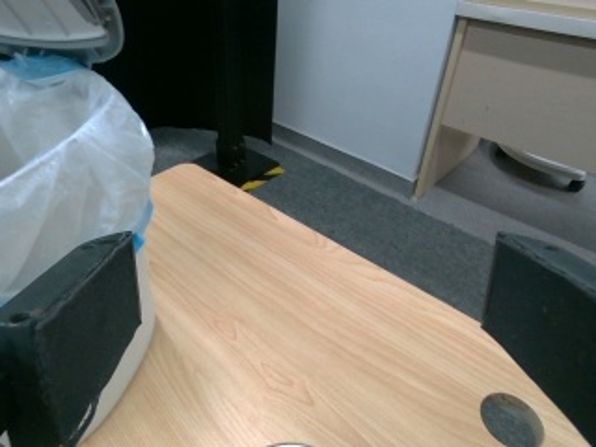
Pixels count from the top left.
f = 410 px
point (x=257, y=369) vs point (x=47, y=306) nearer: Point (x=47, y=306)
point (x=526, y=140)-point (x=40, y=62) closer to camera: Point (x=40, y=62)
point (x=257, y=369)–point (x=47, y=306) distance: 34.1 centimeters
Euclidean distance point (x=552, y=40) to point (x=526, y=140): 29.9 centimeters
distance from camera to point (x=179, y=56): 166.0 centimeters
